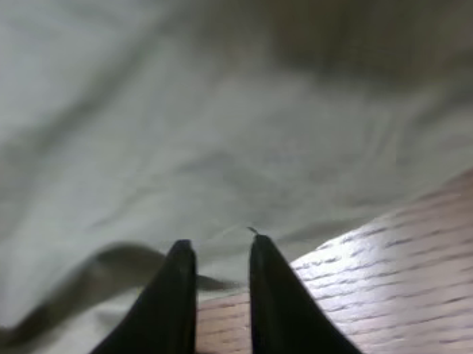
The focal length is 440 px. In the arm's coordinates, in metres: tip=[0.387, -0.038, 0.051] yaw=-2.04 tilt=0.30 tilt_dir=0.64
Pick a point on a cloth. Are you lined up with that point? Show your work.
Cloth: at (122, 58)
Spot straight below the gripper: (268, 163)
Error right in the image ≈ -0.053 m
Error up in the image ≈ 0.034 m
Image right, in the arm's axes = (cos(yaw), sin(yaw)) = (cos(-2.04), sin(-2.04)) = (-0.452, -0.892)
Image up, in the arm's axes = (-sin(yaw), cos(yaw)) = (0.892, -0.452)
Move = error right × image right + error up × image up = -0.053 × (-0.452, -0.892) + 0.034 × (0.892, -0.452) = (0.054, 0.032) m
Target = tip + move = (0.387, -0.038) + (0.054, 0.032) = (0.441, -0.006) m
Length of the move = √(0.054² + 0.032²) = 0.063 m
Lined up (within 0.02 m)? 0.063 ≥ 0.02, so no
